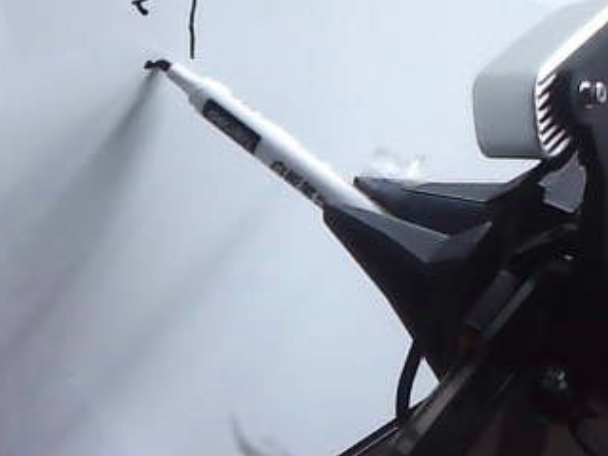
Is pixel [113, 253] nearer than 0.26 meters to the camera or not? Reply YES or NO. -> NO
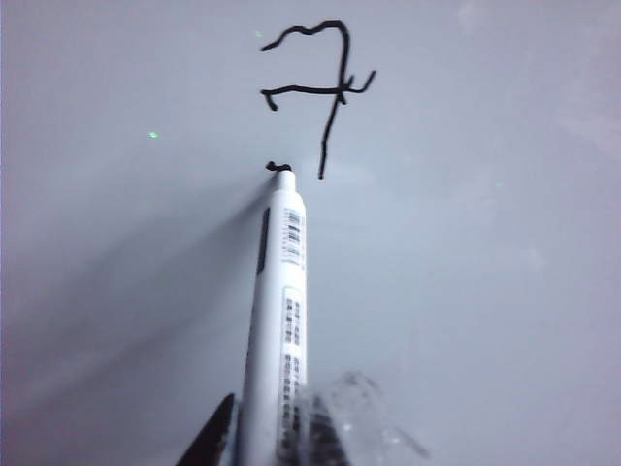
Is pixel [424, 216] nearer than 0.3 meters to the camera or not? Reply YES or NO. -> YES
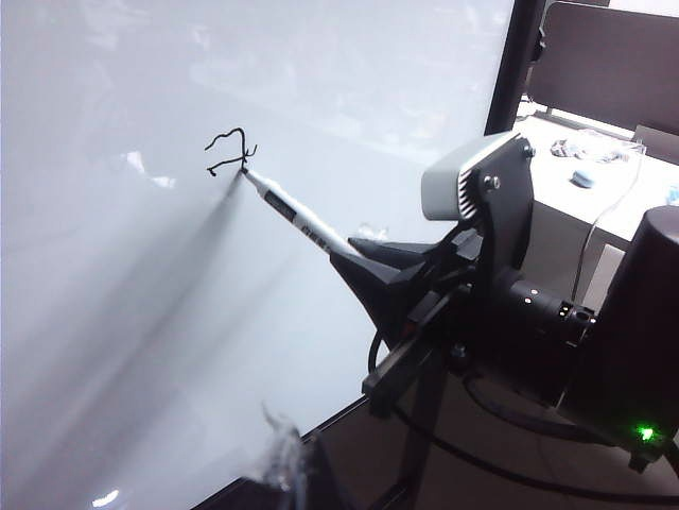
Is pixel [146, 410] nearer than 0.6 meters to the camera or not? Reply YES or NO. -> YES
